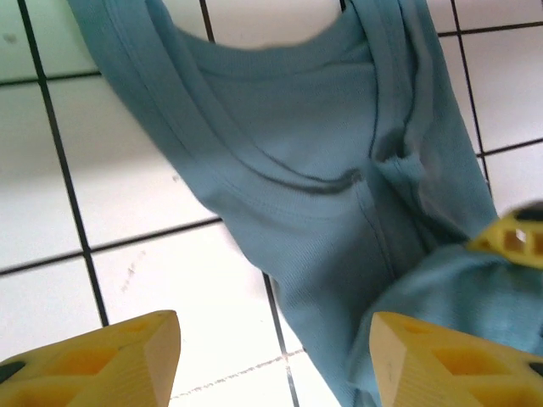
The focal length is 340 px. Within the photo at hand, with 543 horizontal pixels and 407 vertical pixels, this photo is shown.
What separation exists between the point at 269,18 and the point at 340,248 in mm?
163

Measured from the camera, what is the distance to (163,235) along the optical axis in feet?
0.665

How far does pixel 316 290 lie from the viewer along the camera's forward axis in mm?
228

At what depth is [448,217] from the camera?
0.255 meters

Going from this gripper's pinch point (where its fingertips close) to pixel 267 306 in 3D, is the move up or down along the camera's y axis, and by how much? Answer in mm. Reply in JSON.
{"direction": "down", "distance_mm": 32}

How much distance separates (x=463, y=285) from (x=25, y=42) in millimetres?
264

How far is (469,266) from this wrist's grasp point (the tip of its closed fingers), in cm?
12.0

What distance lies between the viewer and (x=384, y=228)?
0.241 m

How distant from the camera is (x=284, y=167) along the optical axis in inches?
8.79

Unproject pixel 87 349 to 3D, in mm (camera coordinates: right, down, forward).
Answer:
(-39, 31, 71)

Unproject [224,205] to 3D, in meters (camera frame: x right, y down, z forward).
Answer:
(-0.029, 0.000, 0.212)

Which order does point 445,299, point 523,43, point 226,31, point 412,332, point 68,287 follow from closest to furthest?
point 412,332 < point 445,299 < point 68,287 < point 226,31 < point 523,43

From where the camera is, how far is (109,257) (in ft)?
0.638

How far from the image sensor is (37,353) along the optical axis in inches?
2.66

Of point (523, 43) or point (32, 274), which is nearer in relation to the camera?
point (32, 274)

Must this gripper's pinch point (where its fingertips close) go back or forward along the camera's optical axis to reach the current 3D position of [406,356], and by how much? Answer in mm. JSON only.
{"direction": "back", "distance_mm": 23}

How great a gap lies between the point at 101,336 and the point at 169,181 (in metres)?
0.139

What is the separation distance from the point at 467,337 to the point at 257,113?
0.588 feet

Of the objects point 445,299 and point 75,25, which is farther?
point 75,25

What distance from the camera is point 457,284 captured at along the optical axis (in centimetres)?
16.5

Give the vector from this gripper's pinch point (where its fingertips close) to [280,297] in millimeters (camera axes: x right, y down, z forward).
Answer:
(6, 27, 128)

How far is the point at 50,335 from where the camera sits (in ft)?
0.609

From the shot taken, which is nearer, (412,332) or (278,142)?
(412,332)

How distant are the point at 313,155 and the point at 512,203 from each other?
0.604ft

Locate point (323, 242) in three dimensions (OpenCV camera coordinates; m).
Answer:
(0.037, 0.026, 0.230)

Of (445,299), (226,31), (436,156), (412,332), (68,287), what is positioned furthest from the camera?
(436,156)

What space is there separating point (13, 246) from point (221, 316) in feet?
0.404
